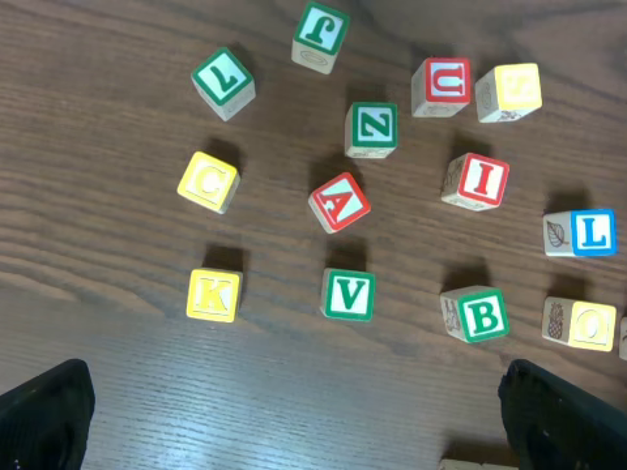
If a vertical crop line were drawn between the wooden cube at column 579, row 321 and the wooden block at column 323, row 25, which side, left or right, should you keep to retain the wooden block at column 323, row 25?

left

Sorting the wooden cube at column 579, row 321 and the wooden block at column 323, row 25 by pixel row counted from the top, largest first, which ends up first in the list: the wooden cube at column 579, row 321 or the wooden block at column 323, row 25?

the wooden cube

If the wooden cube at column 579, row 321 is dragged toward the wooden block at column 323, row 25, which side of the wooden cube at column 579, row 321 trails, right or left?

right

